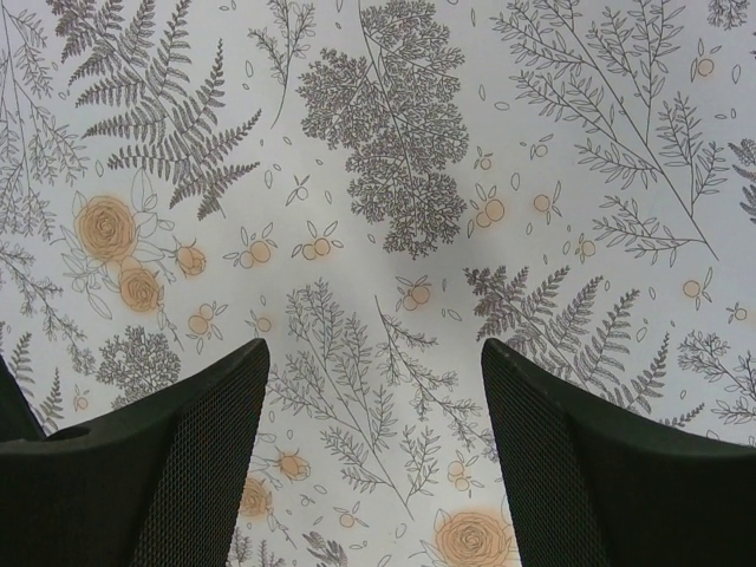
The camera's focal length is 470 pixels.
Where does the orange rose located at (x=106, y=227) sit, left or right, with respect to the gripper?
Left.
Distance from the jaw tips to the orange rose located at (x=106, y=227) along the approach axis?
It's 125 mm.
